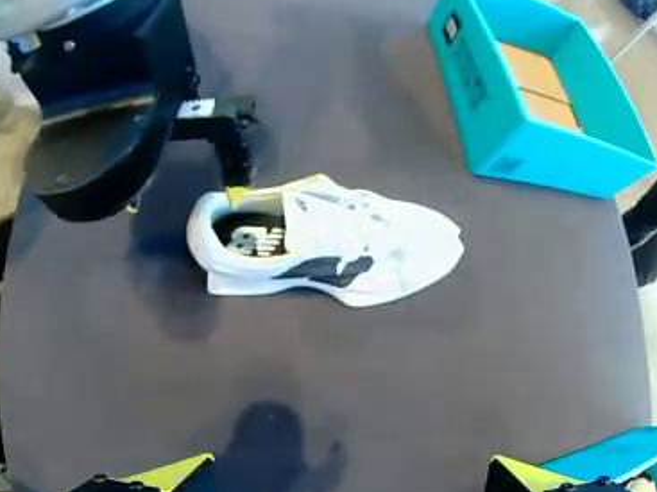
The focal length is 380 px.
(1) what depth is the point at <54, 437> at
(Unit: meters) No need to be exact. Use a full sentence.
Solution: Seen from the camera, the point at <54, 437> lies at a depth of 0.31 m.
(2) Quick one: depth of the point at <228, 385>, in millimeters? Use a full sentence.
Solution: The camera is separated from the point at <228, 385> by 364 mm.
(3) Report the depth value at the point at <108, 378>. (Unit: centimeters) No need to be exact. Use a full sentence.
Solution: The point at <108, 378> is at a depth of 35 cm.
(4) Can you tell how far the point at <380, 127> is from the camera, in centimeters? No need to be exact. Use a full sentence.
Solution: Along the camera's viewing axis, the point at <380, 127> is 51 cm out.
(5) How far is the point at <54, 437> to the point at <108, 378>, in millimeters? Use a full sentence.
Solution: The vector from the point at <54, 437> to the point at <108, 378> has a length of 109 mm.
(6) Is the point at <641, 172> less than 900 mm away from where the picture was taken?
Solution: Yes.
